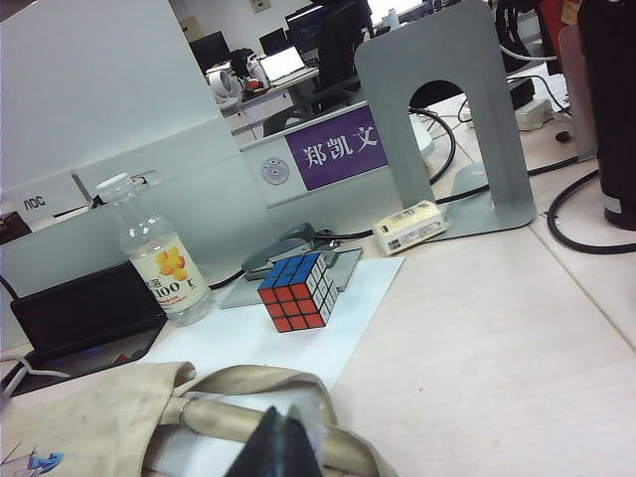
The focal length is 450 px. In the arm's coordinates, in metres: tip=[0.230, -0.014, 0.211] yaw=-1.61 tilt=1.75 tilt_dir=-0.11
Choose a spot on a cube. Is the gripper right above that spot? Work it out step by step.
Cube: at (296, 290)
Where the gripper would land: below the image
Offset right in the image ~ -0.076 m
Offset up in the image ~ 0.325 m
Image right, in the arm's axes = (cos(yaw), sin(yaw)) = (cos(-1.61), sin(-1.61)) = (-0.039, -0.999)
Image up, in the arm's axes = (-sin(yaw), cos(yaw)) = (0.999, -0.039)
Move = offset right * image right + offset up * image up = -0.076 * (-0.039, -0.999) + 0.325 * (0.999, -0.039) = (0.328, 0.063) m
Goal = tip + move = (0.230, -0.014) + (0.328, 0.063) = (0.558, 0.049) m
Length of the move = sqrt(0.328**2 + 0.063**2) = 0.334 m
Lined up (within 0.02 m)? 0.334 >= 0.02, so no
